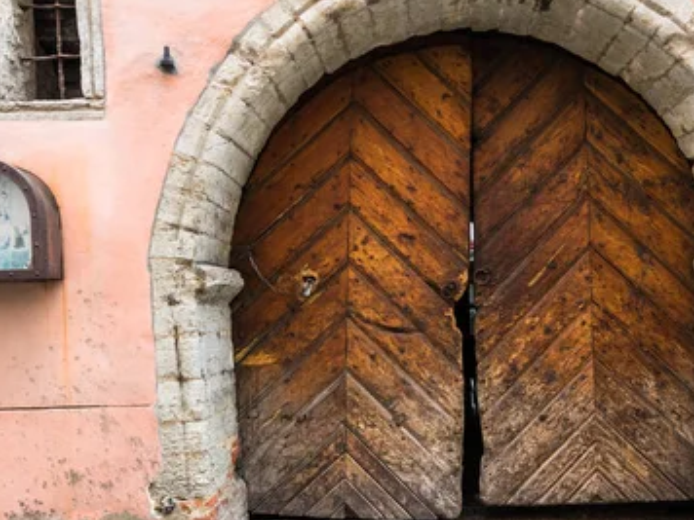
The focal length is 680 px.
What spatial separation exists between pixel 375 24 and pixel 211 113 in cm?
81

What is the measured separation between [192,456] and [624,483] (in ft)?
6.62

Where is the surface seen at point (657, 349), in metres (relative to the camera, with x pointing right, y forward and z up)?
(1.50, 3.14, -0.43)

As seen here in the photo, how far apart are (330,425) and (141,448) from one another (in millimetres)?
854

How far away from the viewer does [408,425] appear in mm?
3259

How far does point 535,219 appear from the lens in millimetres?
3249

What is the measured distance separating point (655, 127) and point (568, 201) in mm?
551

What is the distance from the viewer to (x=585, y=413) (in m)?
3.20

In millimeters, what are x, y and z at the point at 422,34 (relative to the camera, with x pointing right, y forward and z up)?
(354, 3165, 1047)

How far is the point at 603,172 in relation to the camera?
3.20 metres

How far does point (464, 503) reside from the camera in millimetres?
3419

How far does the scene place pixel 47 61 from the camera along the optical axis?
321cm

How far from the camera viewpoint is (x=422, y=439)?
3.26 meters

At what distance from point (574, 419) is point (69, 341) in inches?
90.3

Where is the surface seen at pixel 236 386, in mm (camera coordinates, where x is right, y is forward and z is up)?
(-517, 3335, -608)

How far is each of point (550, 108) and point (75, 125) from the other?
2.13 m

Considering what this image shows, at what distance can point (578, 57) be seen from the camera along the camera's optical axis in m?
3.23

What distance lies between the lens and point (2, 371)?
2.97m
